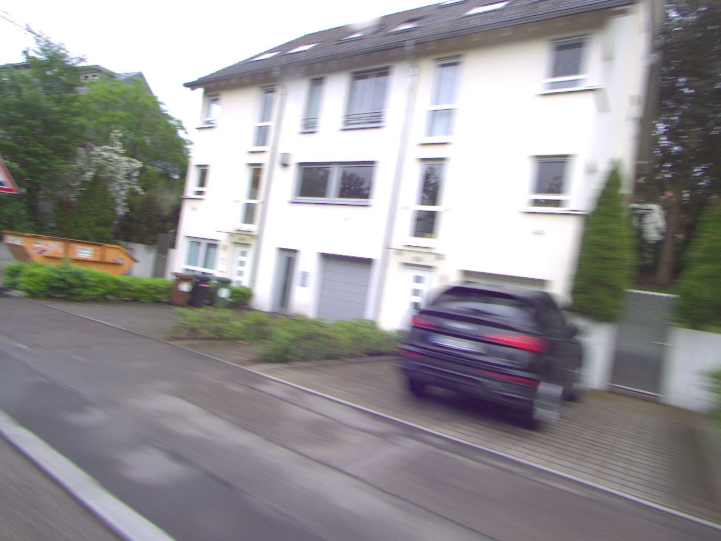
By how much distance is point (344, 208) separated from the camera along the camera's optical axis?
13.8m

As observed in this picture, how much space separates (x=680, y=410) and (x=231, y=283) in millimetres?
12027

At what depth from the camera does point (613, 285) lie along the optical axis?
905 centimetres

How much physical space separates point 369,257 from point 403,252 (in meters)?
1.16

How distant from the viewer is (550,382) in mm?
5004

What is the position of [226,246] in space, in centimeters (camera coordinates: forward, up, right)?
(1682, 85, -494)

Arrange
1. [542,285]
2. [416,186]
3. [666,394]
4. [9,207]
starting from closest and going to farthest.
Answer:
[666,394], [542,285], [416,186], [9,207]

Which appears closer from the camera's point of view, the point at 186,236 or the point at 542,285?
the point at 542,285

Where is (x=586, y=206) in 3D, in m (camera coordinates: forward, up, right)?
(10.92, 1.54, 5.68)

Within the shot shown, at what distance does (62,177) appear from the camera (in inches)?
729

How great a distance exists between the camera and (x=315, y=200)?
14.7 m

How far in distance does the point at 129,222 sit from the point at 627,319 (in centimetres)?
2046

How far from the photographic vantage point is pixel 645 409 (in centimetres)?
770

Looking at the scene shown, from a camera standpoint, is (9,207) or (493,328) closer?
(493,328)

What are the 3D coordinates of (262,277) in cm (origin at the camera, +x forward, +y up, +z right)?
(1554, -25, -338)

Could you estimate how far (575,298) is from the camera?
946 cm

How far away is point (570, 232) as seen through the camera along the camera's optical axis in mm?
9890

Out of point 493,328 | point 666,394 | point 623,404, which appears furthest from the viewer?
point 666,394

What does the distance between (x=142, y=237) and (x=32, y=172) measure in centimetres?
441

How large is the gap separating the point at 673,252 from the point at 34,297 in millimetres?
28293

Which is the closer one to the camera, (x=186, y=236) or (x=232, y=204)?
(x=232, y=204)

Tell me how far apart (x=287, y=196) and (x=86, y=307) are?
6891mm

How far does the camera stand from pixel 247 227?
16.4 m
